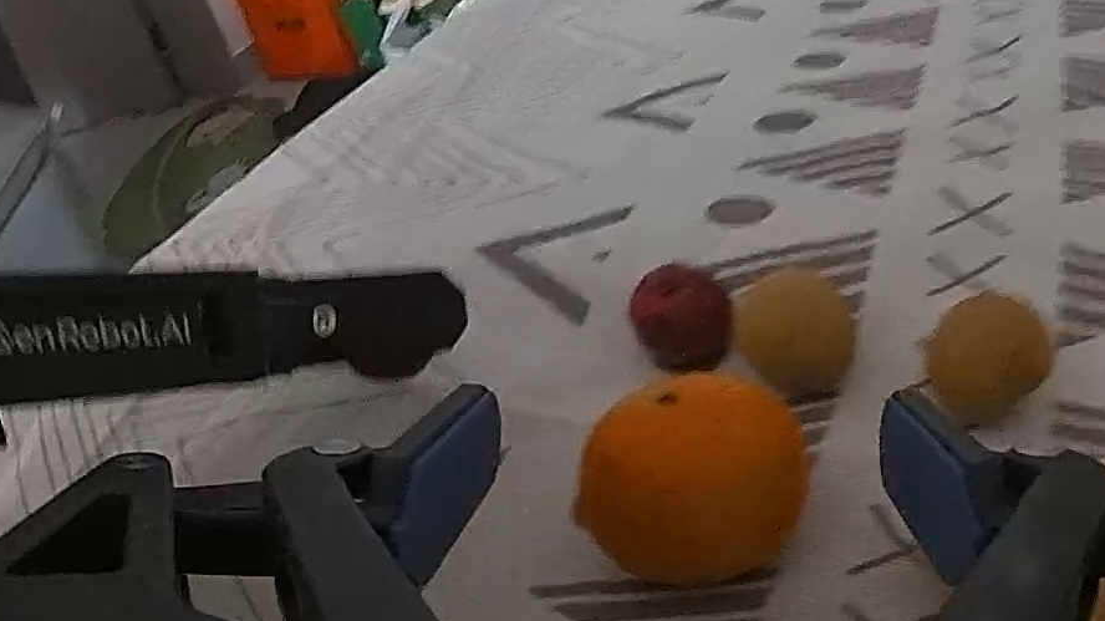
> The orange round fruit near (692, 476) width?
roughly 1.6 inches
